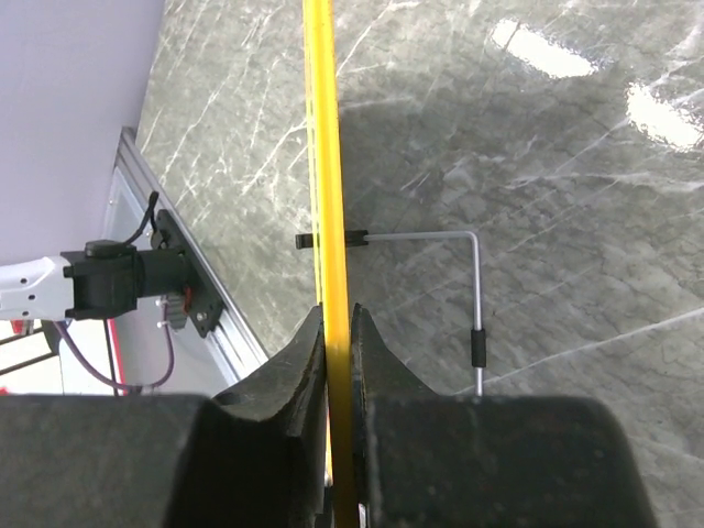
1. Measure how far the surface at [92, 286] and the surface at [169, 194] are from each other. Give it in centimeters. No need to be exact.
20 cm.
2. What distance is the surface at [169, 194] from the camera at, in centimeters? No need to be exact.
62 cm.
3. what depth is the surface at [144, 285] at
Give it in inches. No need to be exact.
21 in.
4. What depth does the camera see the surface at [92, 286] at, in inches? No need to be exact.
19 in.
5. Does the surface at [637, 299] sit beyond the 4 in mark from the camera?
Yes.
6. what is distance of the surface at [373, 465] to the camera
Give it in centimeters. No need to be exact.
3 cm.
